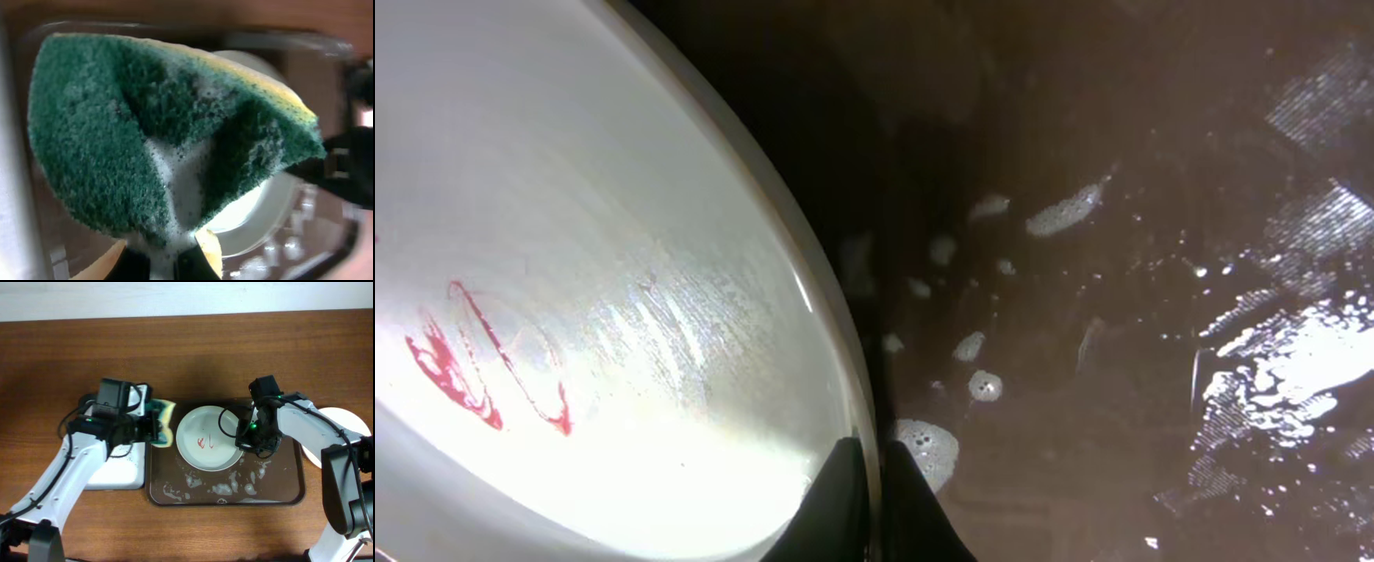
- nearer the camera? the spot at pixel <249, 207> or the soapy sponge at <148, 133>
A) the soapy sponge at <148, 133>
B) the spot at pixel <249, 207>
- A
- distance from camera to the spot at pixel <293, 246>?
A) 32 centimeters
B) 16 centimeters
- A
- The spot at pixel <353, 252> — depth?
A) 142 centimeters
B) 39 centimeters
C) 75 centimeters
D) 269 centimeters
- B
- Tell me the depth offset from the spot at pixel <229, 190> to the spot at pixel <17, 151>.
A) 5 centimeters
B) 8 centimeters
C) 18 centimeters
D) 12 centimeters
- B
- Relative to the camera, is the spot at pixel <211, 168> farther off than the spot at pixel <338, 69>?
A) No
B) Yes
- A
